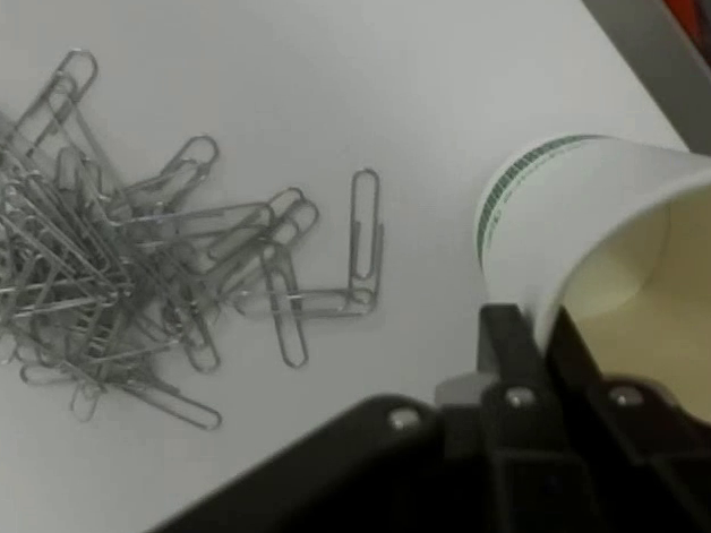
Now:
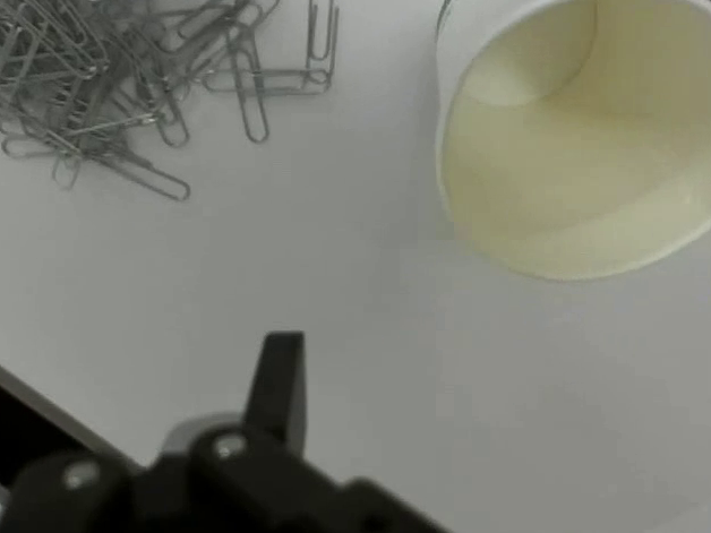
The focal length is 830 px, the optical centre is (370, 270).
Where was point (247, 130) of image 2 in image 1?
[284, 355]
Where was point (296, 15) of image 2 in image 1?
[336, 233]
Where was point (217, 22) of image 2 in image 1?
[251, 242]
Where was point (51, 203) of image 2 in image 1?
[71, 433]
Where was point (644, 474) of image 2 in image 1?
out of view
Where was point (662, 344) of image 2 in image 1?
out of view
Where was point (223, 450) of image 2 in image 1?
on the gripper
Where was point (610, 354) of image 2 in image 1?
out of view
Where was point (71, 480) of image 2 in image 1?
on the gripper
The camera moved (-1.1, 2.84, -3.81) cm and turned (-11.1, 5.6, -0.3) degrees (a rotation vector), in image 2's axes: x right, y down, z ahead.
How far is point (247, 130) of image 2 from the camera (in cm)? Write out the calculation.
In image 1: (284, 355)
Lens distortion: small
With the camera's turn undone = (284, 355) rotated by (11.1, -5.6, 0.3) degrees = (201, 193)
Parallax in y = 193 − 130 = 63 px
Pixels from centre = 193 − 270 = -77 px
Depth = (focal length × move down − pixels from centre × move ahead) / parallax = (830 × 2.84 − (-77) × (-3.81)) / 63 = (2357.2 − 293.37) / 63 = 2063.83 / 63 = 32.8 cm
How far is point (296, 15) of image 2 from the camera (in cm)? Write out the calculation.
In image 1: (336, 233)
Lens distortion: small
With the camera's turn undone = (336, 233) rotated by (11.1, -5.6, 0.3) degrees = (252, 67)
Parallax in y = 67 − 15 = 52 px
Pixels from centre = 67 − 270 = -203 px
Depth = (focal length × move down − pixels from centre × move ahead) / parallax = (830 × 2.84 − (-203) × (-3.81)) / 52 = (2357.2 − 773.43) / 52 = 1583.77 / 52 = 30.5 cm
